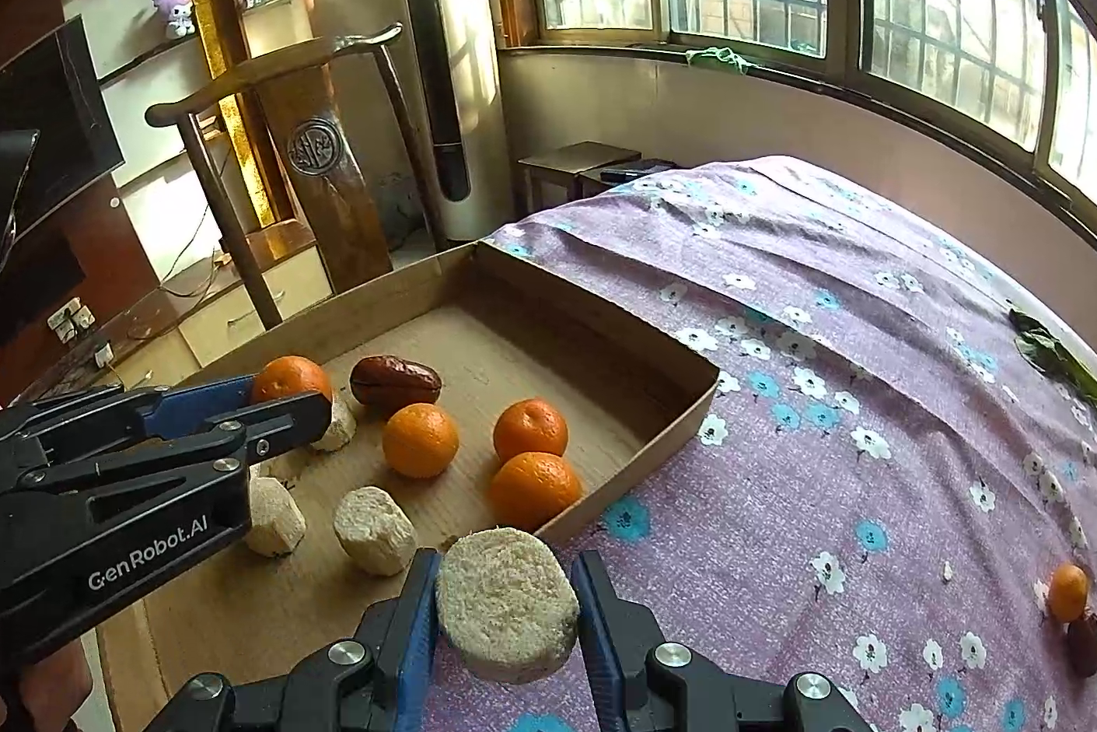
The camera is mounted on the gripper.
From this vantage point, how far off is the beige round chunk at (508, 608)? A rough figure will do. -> ~10 cm
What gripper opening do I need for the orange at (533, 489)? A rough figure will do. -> ~4 cm
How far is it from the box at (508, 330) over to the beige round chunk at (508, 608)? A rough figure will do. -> ~23 cm
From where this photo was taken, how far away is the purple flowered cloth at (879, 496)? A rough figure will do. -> ~19 cm
